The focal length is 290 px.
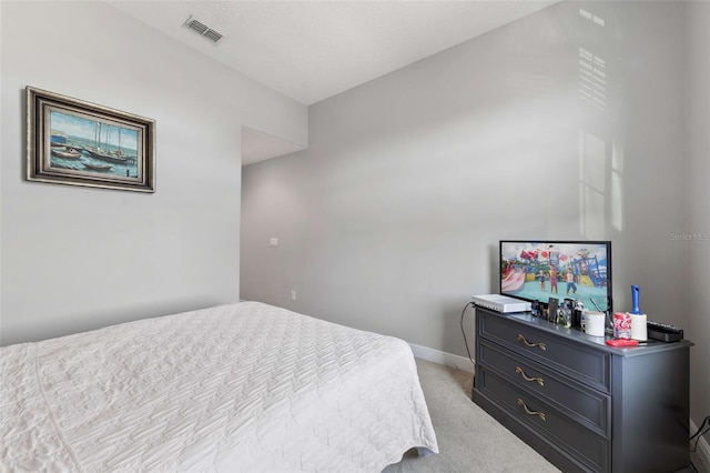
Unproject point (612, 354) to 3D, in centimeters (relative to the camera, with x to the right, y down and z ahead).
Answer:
(114, 52, 129)

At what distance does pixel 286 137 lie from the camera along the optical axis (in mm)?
3473

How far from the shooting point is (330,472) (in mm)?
1043

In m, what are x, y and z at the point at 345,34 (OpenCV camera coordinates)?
(-0.08, -1.68, 2.44)

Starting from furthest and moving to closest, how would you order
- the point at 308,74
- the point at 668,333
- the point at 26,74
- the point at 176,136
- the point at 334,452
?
the point at 308,74 → the point at 176,136 → the point at 26,74 → the point at 668,333 → the point at 334,452

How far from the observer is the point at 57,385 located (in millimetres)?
1109

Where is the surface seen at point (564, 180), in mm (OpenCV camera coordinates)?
(1498, -401, 2092)

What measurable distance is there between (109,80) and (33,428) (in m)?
2.28

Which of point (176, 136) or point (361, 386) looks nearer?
point (361, 386)

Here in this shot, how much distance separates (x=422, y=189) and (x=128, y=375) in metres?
2.49

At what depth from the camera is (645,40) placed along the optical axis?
5.93 feet

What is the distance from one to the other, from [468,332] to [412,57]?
8.46 ft

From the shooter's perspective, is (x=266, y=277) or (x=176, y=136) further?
(x=266, y=277)

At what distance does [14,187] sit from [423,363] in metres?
3.21

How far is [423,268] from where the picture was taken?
2.81m

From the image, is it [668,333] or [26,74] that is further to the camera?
[26,74]

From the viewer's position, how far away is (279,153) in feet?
13.2

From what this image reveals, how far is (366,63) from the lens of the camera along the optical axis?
287 cm

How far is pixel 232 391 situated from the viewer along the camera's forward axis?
1070 millimetres

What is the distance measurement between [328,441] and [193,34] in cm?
305

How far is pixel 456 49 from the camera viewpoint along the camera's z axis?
2.62 metres

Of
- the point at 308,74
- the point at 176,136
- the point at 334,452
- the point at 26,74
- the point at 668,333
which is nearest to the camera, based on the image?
the point at 334,452

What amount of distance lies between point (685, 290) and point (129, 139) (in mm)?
3788
